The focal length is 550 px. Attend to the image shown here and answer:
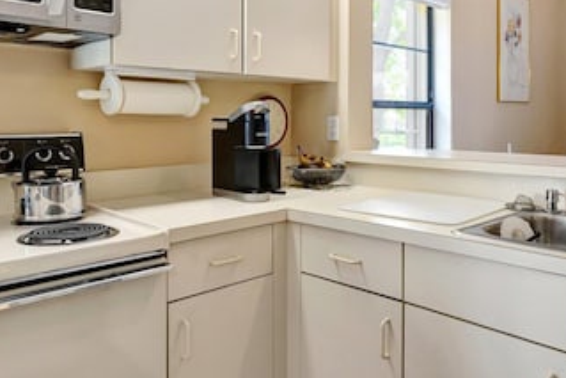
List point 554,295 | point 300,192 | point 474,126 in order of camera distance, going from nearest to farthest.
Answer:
1. point 554,295
2. point 300,192
3. point 474,126

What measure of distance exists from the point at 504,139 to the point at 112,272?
3.85m

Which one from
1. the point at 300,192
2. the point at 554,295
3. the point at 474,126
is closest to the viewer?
the point at 554,295

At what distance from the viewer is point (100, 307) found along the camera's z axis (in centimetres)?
136

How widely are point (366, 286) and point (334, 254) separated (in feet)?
0.45

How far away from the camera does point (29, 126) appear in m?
1.73

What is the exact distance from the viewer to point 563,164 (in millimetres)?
1731

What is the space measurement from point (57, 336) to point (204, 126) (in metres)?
1.10

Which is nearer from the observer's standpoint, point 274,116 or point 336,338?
point 336,338

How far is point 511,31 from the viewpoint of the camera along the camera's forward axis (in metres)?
4.40

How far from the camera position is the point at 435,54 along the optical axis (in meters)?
3.79

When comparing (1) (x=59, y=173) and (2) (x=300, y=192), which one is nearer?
(1) (x=59, y=173)

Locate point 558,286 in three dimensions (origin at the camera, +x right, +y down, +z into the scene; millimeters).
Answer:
(602, 208, 1218)

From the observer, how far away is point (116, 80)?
70.0 inches

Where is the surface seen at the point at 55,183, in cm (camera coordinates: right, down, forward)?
(-63, -2, 155)

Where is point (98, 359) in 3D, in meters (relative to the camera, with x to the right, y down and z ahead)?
(-0.44, 0.40, 1.37)

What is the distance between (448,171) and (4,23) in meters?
1.51

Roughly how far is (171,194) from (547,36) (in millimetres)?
4373

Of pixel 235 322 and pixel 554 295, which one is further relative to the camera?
pixel 235 322

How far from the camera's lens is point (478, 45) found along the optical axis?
405 cm

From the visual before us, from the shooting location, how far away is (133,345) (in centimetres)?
143

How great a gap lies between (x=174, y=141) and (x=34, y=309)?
99cm

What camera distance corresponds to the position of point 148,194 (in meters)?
2.04
